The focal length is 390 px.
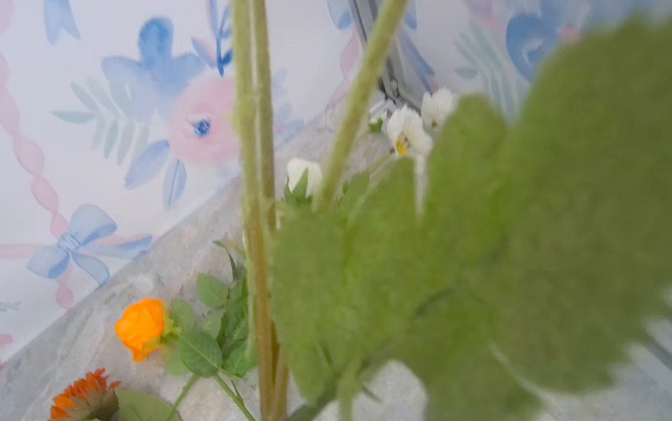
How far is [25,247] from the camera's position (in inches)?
19.24

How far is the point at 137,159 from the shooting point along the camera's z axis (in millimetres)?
501

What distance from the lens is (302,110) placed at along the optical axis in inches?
22.85

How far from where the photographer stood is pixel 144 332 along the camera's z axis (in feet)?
1.40

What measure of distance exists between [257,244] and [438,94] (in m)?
0.43

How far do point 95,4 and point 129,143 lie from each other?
15.3 cm

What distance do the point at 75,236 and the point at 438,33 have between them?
522mm

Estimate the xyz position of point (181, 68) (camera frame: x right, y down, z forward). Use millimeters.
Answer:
(-191, -160, 466)

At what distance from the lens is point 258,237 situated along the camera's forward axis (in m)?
0.07

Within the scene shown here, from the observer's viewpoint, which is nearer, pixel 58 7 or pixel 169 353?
pixel 58 7

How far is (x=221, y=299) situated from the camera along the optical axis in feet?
1.50

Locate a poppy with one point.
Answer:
[251, 78]

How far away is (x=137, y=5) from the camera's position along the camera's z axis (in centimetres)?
40.7

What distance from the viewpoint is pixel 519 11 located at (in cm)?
30.6

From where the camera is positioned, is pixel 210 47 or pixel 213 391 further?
pixel 210 47

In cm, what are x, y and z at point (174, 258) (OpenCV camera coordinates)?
(-23.7, 6.5, 53.4)

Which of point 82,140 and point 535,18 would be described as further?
point 82,140

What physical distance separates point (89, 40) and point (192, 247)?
264 millimetres
